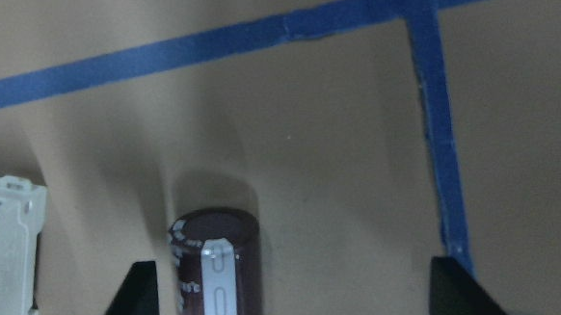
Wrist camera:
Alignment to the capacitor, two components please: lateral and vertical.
1.0 inches left; 0.7 inches up
